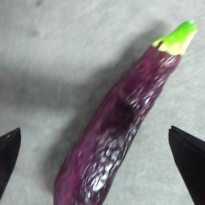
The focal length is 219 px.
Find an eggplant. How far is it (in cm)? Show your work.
Location: (118, 129)
Endpoints: (101, 102), (141, 123)
Size in pixels = sqrt((141 - 101)^2 + (123 - 102)^2) = 45 px
Actual size ≈ 3.3 cm
Depth = focal length * actual size / size in pixels = 219 * 3.3 / 45 = 16.1 cm
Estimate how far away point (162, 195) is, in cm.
19.8
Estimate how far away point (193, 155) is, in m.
0.11
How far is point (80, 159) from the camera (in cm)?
16.1
